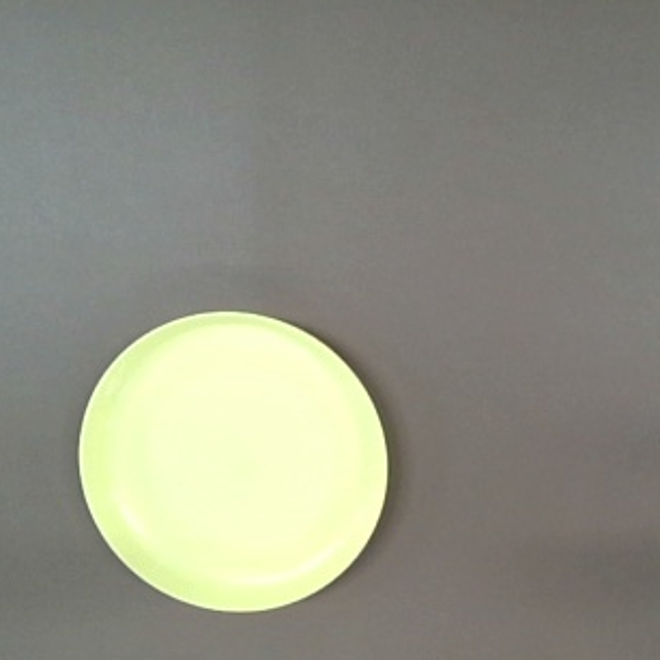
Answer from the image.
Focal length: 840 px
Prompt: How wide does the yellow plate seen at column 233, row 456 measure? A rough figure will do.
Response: around 18 cm

